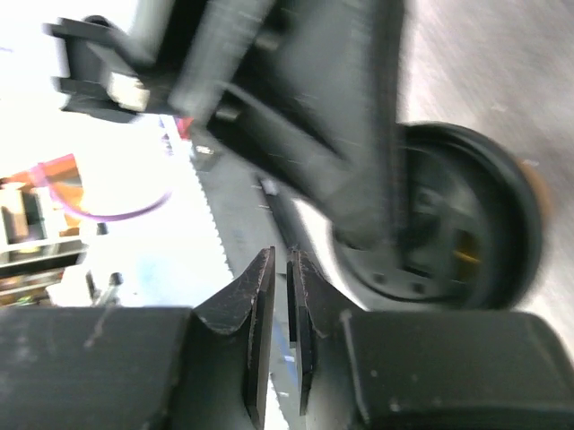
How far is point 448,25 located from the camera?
206 millimetres

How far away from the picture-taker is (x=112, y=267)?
78.7cm

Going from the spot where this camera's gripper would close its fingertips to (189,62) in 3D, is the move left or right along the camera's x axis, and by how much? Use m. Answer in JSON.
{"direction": "left", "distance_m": 0.026}

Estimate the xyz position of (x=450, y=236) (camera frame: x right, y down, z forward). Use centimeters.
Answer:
(5.6, 0.7, 12.0)

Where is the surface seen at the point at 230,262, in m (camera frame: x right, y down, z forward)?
(-0.069, 0.057, 0.415)

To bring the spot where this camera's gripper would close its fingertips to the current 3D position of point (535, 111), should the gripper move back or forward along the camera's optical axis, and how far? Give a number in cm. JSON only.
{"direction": "forward", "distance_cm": 3.2}

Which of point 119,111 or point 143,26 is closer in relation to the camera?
point 143,26

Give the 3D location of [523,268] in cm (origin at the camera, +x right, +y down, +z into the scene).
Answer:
(7.8, 1.8, 11.5)

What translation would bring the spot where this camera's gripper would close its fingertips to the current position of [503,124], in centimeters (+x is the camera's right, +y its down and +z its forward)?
(12.2, -6.8, 4.4)

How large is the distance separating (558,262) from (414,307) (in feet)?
0.352

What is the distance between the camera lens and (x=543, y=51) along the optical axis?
0.176m

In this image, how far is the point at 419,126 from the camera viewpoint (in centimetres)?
13.4

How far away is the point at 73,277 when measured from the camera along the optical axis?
934mm

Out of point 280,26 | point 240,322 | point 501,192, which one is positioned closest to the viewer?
point 240,322

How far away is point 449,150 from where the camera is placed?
0.408 feet

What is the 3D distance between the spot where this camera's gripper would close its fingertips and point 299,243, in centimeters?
18.9

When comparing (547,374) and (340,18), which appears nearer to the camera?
(547,374)

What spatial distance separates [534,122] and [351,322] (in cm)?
19.8

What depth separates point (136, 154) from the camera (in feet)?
1.948

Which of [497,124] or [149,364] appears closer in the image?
[149,364]

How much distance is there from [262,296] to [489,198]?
80mm

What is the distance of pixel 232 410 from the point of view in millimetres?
69

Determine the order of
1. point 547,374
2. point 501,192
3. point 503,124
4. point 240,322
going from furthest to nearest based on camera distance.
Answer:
point 503,124 → point 501,192 → point 240,322 → point 547,374

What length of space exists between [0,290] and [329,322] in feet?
14.303

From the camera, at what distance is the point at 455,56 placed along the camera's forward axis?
20.6cm

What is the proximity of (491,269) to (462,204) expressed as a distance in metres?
0.023

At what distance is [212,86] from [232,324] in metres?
0.069
